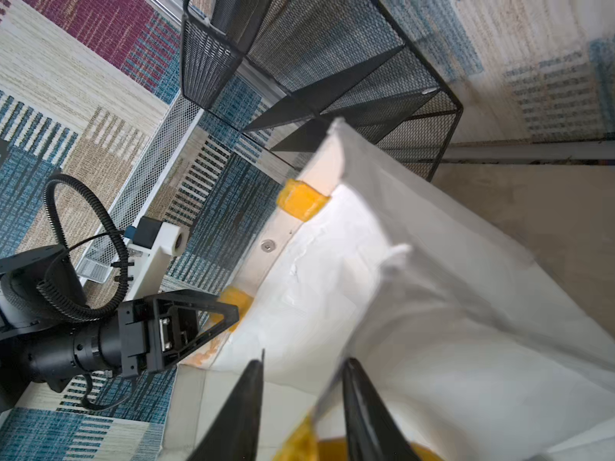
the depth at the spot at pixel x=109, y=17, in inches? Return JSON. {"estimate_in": 18.7}
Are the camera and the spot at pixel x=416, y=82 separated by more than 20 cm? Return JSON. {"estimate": true}
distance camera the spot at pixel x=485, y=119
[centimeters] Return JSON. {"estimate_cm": 36.2}
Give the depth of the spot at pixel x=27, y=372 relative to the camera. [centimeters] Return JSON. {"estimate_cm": 23.8}
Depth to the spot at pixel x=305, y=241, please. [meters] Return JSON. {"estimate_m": 0.240}
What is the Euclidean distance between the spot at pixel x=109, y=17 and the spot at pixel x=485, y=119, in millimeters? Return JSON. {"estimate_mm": 671}
